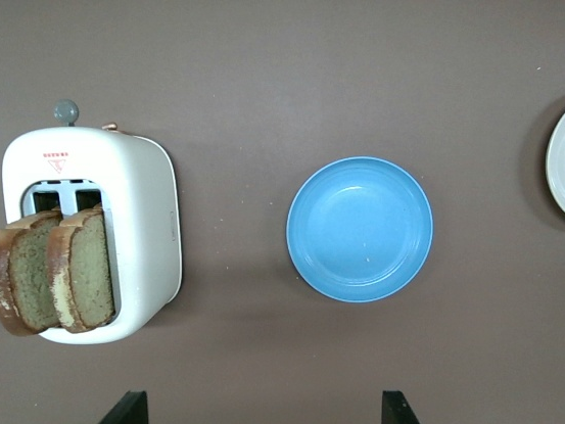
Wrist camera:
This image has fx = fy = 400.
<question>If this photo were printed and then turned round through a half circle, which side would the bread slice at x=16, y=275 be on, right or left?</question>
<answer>right</answer>
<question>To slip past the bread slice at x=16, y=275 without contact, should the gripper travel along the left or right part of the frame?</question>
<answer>right</answer>
